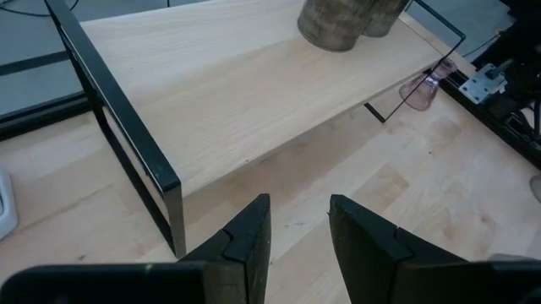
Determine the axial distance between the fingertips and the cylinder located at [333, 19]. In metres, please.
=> 0.221 m
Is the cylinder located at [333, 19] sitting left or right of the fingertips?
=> right
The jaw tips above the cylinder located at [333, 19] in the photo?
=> no
